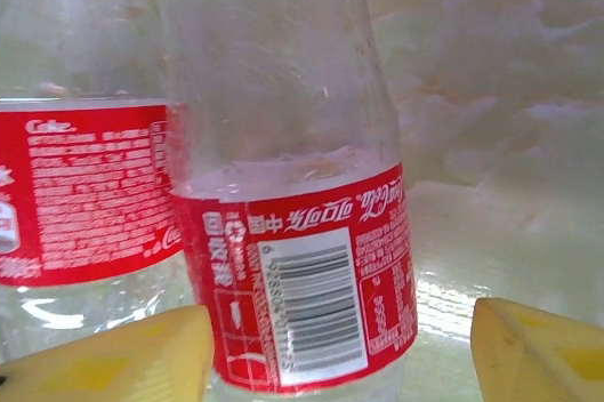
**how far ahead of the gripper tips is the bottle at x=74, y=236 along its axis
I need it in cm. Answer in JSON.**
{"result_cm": 2.4}

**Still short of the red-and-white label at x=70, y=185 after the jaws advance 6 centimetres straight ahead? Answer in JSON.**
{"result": false}

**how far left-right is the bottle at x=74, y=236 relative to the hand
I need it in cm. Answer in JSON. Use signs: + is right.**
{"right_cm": -6.8}

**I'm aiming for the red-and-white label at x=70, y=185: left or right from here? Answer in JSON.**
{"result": "left"}

